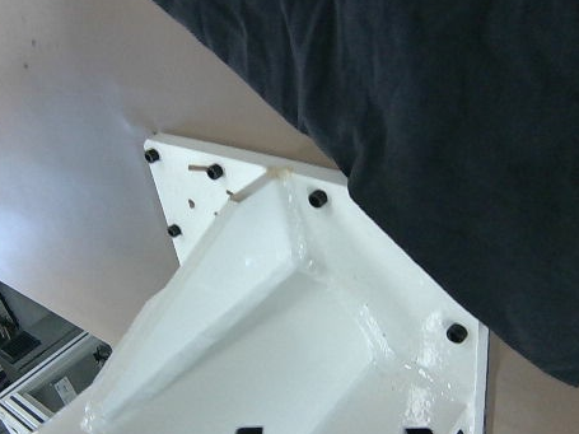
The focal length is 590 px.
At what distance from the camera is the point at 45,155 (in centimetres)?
54.6

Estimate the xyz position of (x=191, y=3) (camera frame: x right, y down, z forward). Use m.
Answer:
(-0.050, -0.108, 0.303)

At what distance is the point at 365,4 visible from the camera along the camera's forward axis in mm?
235

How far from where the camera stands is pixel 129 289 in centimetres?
56.6

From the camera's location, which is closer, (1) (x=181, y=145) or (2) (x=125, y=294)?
(1) (x=181, y=145)

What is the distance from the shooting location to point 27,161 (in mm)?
582

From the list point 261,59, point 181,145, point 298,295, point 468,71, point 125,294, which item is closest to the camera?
point 468,71

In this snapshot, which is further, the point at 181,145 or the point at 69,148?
the point at 69,148

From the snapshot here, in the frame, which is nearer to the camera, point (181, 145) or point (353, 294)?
point (353, 294)

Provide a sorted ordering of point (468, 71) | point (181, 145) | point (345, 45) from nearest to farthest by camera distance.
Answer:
point (468, 71), point (345, 45), point (181, 145)

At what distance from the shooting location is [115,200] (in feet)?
1.624

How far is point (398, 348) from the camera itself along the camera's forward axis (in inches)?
12.88

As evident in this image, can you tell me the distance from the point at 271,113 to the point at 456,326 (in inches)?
5.80

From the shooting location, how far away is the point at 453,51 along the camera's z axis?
8.69 inches

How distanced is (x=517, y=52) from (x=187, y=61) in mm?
199

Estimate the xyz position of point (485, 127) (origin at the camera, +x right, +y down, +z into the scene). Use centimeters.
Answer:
(7.5, -3.4, 22.7)

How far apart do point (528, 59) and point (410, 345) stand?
17.5 centimetres

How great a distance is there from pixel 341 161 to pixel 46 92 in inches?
12.01

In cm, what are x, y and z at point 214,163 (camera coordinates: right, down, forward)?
(-4.6, -3.2, 35.9)

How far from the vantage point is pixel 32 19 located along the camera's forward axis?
0.445 m

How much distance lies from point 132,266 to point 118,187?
0.290ft

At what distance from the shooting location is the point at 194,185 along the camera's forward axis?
1.270 feet

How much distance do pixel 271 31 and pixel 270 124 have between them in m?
0.054
